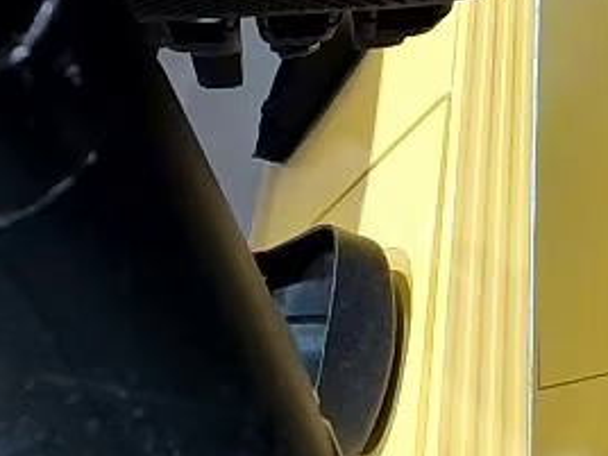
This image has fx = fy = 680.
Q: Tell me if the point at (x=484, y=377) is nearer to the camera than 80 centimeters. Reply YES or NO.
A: YES
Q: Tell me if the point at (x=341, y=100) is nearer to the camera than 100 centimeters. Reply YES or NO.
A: YES
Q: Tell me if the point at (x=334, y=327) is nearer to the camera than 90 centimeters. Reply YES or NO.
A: YES
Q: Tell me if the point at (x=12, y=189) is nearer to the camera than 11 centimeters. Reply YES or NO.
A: YES
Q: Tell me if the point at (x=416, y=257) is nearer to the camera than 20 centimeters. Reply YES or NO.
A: NO
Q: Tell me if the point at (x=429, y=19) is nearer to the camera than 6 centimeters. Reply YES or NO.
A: NO
